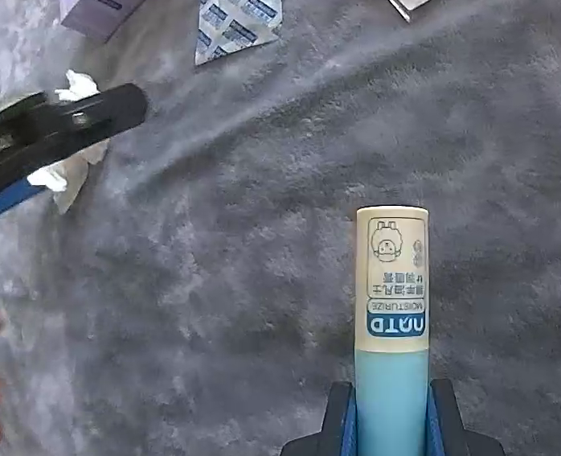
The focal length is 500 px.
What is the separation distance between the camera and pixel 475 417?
0.13 meters

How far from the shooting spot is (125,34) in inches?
10.34

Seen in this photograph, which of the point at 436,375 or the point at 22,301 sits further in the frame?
the point at 22,301

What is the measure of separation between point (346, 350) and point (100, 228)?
0.485 feet

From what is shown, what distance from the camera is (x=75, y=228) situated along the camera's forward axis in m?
0.26

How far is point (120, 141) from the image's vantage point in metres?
0.24

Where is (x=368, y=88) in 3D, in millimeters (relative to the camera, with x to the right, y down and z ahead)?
(29, -49, 167)

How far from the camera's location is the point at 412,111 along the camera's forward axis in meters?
0.16

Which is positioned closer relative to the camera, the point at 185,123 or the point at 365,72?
the point at 365,72

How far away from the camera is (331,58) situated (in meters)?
0.18

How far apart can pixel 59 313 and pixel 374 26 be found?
0.22 m

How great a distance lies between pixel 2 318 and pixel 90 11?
0.21 meters

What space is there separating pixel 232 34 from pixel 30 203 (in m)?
0.18

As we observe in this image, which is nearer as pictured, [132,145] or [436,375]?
[436,375]

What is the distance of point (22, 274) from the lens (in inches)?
11.46

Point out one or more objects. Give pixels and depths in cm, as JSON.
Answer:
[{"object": "tissue", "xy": [74, 177], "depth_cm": 26.5}]

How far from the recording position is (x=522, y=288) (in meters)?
0.13

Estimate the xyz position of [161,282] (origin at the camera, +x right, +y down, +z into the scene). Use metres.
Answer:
(-0.052, 0.023, 0.210)
